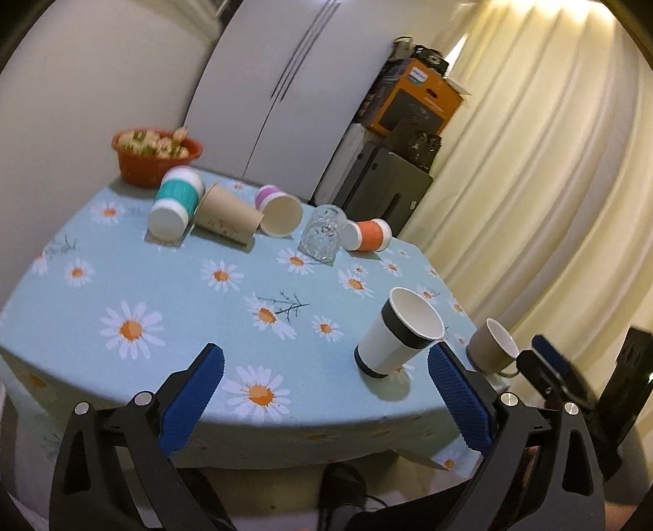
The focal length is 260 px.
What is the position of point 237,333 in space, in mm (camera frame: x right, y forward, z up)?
(-90, 242, -68)

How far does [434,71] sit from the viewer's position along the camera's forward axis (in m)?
1.079

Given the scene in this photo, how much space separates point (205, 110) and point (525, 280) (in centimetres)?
187.2

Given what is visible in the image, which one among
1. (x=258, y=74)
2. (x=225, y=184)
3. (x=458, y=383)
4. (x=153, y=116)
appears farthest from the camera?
(x=258, y=74)

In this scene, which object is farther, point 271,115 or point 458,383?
point 271,115

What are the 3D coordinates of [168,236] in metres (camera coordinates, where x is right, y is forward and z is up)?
(-0.203, 0.283, 0.039)

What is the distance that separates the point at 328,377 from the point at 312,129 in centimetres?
159.2

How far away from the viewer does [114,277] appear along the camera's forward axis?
8.06 inches

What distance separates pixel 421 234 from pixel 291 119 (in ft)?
3.481

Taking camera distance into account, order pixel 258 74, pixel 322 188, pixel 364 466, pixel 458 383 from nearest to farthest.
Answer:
pixel 458 383, pixel 364 466, pixel 258 74, pixel 322 188

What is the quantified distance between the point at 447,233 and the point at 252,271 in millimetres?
1154

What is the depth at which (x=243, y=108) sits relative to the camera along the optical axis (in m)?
1.303

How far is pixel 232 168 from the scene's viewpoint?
1528 mm

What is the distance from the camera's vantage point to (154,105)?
77.9 cm

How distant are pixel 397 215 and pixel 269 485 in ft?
4.505

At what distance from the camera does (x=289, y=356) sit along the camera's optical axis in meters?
0.250

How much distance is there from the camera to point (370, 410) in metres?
0.235

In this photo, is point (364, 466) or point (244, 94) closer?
point (364, 466)

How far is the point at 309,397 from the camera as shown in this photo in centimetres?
21.9

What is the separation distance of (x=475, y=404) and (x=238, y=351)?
212mm

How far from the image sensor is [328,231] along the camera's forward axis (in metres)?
0.414

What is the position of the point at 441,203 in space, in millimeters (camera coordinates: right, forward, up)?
(626, 1272, 343)
